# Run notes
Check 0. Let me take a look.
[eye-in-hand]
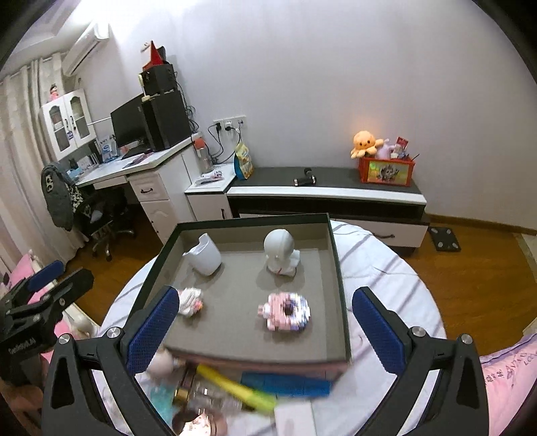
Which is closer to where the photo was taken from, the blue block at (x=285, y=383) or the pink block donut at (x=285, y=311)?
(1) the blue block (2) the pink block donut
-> 1
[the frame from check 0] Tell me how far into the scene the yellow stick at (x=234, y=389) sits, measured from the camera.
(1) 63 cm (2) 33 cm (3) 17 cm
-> 3
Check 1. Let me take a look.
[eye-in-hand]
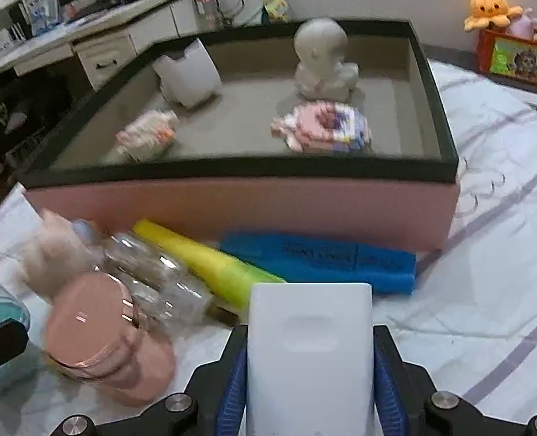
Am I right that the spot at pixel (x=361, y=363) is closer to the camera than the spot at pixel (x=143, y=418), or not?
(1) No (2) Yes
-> 1
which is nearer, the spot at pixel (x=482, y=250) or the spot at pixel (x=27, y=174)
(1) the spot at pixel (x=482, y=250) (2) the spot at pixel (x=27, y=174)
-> 1
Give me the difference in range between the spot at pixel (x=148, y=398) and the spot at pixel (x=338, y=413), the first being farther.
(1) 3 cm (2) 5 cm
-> 2
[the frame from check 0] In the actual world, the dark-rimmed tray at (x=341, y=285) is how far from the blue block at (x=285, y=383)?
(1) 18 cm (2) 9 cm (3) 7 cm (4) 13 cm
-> 4
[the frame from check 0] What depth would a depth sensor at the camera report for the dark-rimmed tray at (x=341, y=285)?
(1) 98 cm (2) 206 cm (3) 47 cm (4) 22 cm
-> 4
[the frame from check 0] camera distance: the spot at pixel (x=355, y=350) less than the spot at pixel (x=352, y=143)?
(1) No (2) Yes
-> 2
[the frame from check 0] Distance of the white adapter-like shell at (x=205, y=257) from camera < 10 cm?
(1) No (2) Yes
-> 1
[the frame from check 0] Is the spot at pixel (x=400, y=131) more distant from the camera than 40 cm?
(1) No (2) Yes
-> 2
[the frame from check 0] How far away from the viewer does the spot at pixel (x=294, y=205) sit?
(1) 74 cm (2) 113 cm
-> 2
